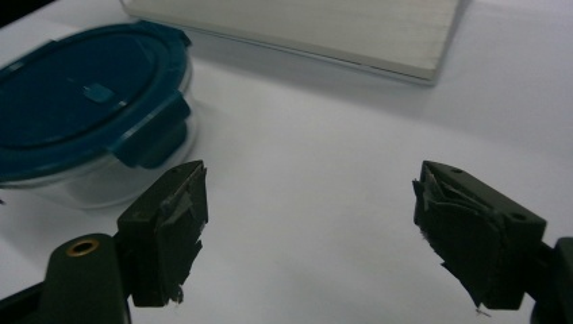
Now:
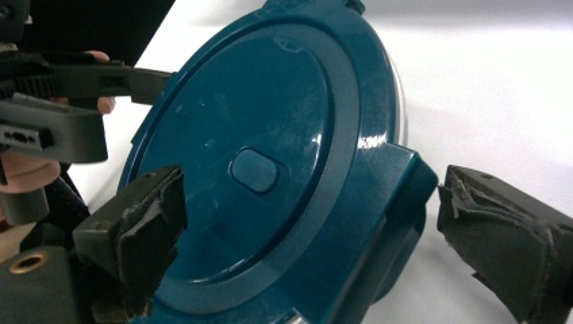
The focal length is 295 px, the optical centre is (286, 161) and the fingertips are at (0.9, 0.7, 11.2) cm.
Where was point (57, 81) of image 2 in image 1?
out of view
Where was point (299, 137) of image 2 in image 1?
[131, 82]
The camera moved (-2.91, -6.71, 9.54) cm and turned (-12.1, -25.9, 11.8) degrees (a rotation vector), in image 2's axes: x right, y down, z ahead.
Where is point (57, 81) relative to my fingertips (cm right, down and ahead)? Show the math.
Match in image 1: out of view, so can't triangulate
Estimated depth ~ 17.8 cm
Right of the camera ~ -14.0 cm
Down from the camera ~ -4.9 cm
Offset = (right, down, depth) - fingertips = (-14.0, -4.9, 17.8) - (0.9, 0.7, 11.2) = (-14.9, -5.6, 6.6) cm
Between the fingers? no
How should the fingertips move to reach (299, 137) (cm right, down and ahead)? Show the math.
Match in image 1: (131, 82)
Lens distortion: small
Without the rotation = (131, 82) rotated by (12.1, 25.9, -11.8) degrees = (254, 44)
Disparity in y = 44 - 137 = -93 px
Pixels from centre = 44 - 161 = -117 px
Depth = (focal length * move down - pixels from centre * move ahead) / disparity = (295 * (-6.71) - (-117) * 9.54) / (-93) = (-1979.45 - (-1116.18)) / (-93) = -863.27 / (-93) = 9.3 cm
Right of the camera = (x - centre x) * depth / focal length = (299 - 286) * 9.3 / 295 = 0.4 cm
Down from the camera = (y - centre y) * depth / focal length = (137 - 161) * 9.3 / 295 = -0.8 cm
Offset = (right, down, depth) - fingertips = (0.4, -0.8, 9.3) - (0.9, 0.7, 11.2) = (-0.5, -1.5, -1.9) cm
Between the fingers? no
